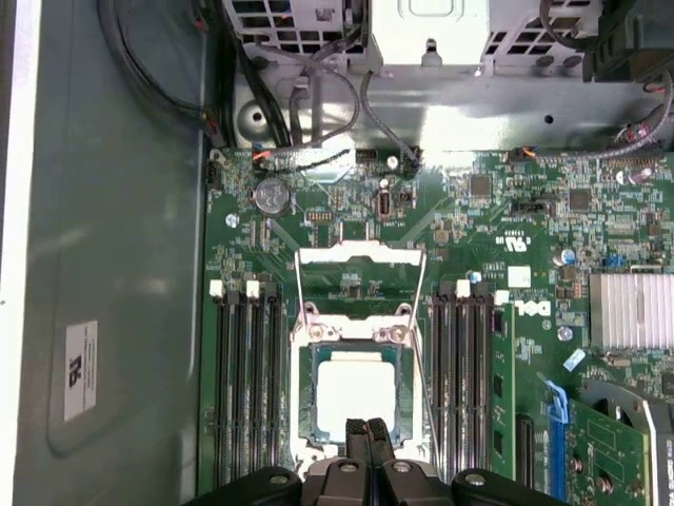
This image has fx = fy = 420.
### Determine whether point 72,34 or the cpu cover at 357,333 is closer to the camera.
point 72,34

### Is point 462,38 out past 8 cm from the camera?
yes

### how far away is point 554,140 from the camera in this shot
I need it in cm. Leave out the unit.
25.9

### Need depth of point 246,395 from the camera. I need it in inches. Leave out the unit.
9.5

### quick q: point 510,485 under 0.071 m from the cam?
no

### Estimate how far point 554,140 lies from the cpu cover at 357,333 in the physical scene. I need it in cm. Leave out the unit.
17.2

